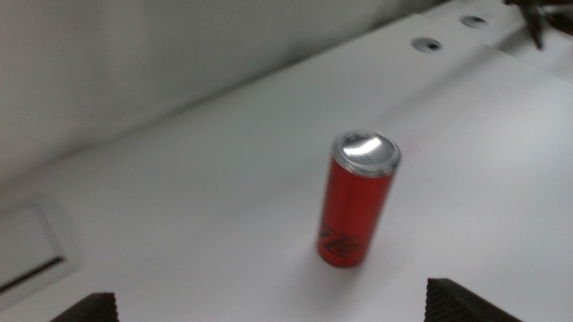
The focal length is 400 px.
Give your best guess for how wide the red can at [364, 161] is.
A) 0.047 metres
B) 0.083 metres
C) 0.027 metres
A
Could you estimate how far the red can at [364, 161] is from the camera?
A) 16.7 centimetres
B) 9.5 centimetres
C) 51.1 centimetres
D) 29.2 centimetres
D
